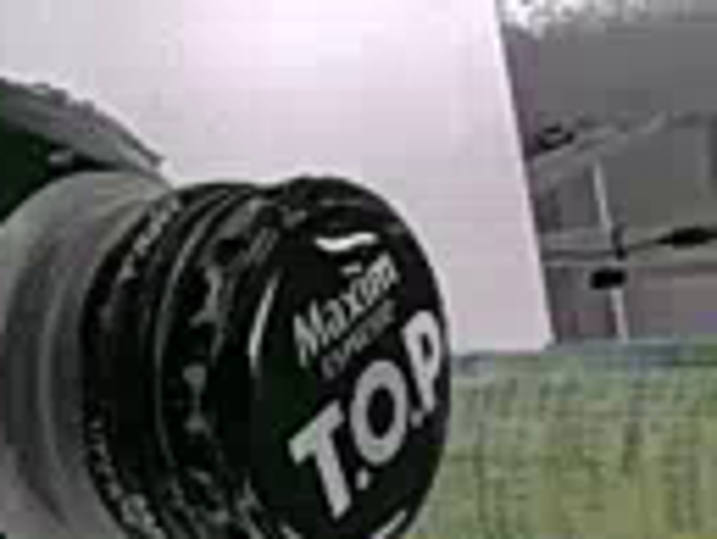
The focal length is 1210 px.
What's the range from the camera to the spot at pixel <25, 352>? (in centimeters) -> 11.5
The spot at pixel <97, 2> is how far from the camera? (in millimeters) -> 276
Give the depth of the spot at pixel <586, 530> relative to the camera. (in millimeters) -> 234
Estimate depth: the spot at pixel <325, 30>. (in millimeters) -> 346
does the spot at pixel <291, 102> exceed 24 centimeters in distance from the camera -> Yep.
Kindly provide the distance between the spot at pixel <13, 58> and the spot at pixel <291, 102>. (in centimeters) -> 9.2
